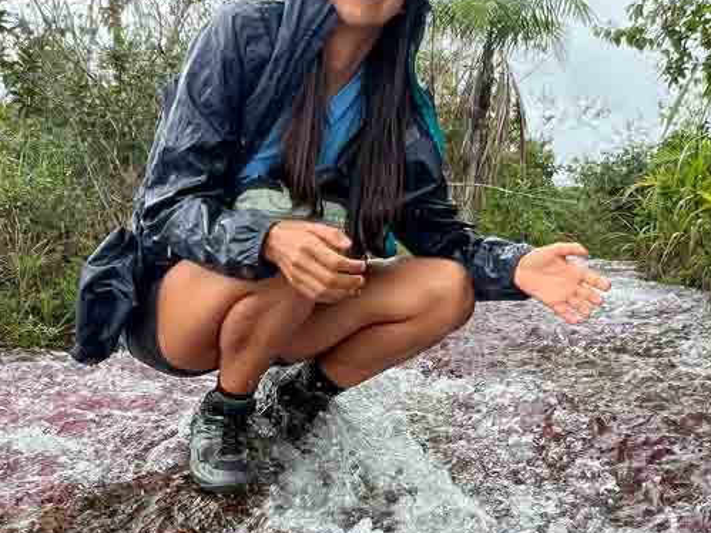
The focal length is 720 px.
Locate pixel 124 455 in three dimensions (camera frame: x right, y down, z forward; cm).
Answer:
(-58, 48, 180)

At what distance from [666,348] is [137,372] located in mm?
1952

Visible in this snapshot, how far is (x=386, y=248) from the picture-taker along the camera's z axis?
1724 millimetres

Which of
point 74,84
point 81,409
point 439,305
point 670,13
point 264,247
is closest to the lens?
point 264,247

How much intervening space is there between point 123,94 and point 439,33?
11.0ft

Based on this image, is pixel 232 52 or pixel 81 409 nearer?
pixel 232 52

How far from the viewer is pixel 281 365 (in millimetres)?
1979

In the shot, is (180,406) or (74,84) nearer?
(180,406)

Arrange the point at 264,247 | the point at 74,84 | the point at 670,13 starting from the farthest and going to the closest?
the point at 74,84 > the point at 670,13 > the point at 264,247

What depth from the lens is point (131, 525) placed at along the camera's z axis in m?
1.45

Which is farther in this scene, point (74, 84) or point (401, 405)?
point (74, 84)

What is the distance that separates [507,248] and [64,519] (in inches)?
44.0

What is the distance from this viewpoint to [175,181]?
147 cm

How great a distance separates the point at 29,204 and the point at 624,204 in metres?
4.81

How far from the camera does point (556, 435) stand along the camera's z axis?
1950 millimetres

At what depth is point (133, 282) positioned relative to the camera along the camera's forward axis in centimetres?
157

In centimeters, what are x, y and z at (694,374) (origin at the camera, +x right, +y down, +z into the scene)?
(113, 36, 235)

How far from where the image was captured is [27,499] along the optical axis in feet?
5.05

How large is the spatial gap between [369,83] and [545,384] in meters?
1.24

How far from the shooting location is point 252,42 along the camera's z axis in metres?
1.53

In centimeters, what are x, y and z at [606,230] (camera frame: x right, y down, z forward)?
(205, -29, 585)

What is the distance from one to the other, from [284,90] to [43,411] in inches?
48.6

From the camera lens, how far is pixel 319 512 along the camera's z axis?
5.03ft
